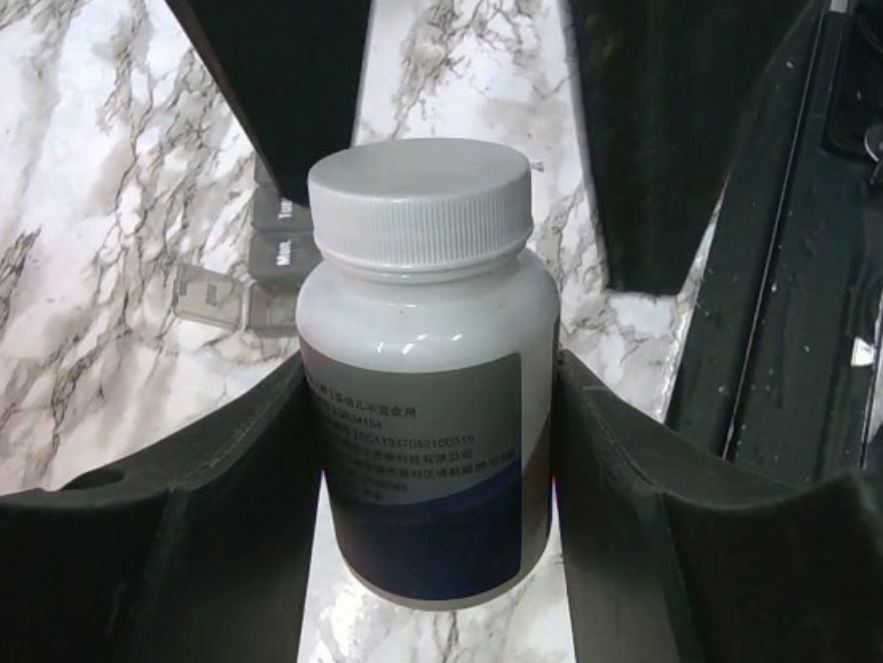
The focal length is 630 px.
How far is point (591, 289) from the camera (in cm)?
35.0
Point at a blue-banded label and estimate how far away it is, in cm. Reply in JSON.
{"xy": [429, 490], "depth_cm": 11.0}
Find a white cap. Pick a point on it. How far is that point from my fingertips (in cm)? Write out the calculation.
Where the fingertips would meet: pixel (441, 364), depth ~ 14.9 cm
White cap: pixel (416, 204), depth ~ 9.2 cm
Ahead = object depth - fingertip depth = 9.2 - 14.9 = -5.7 cm
Right of the fingertips ~ -0.1 cm
Down from the fingertips ~ -3.1 cm
Total distance = sqrt(ahead**2 + right**2 + down**2) = sqrt((-5.7)**2 + (-0.1)**2 + (-3.1)**2) = 6.5 cm
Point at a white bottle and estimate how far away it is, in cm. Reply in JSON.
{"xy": [429, 313], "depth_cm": 9.9}
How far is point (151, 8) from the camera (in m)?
0.431
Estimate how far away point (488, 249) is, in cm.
9.8
